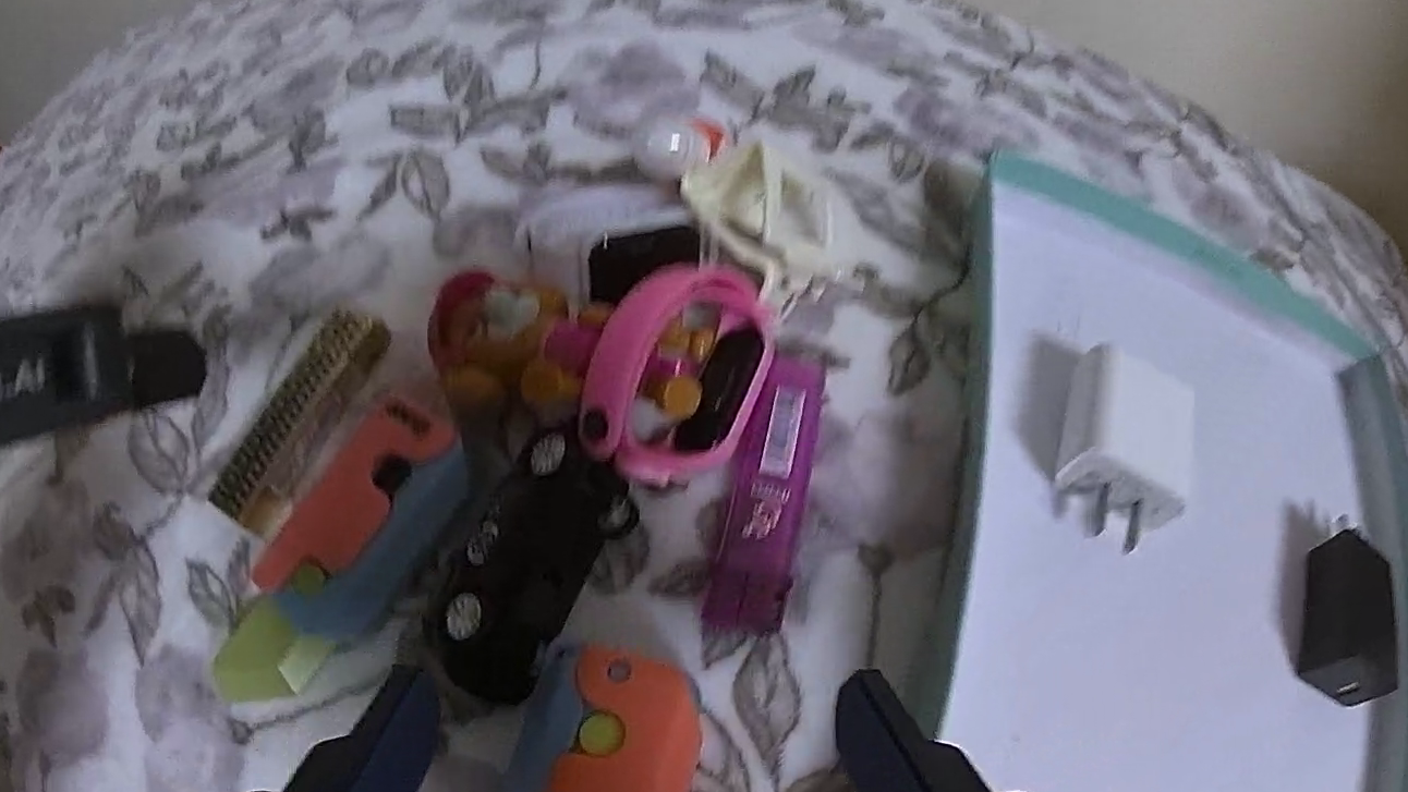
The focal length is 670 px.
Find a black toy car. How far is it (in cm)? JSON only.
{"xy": [521, 567], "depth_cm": 15.3}
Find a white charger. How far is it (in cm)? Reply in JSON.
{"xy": [1120, 437], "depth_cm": 15.0}
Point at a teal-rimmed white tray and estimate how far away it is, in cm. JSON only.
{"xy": [984, 425], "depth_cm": 15.4}
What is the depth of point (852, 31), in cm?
27.8
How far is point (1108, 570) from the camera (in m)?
0.161
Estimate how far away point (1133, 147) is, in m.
0.238
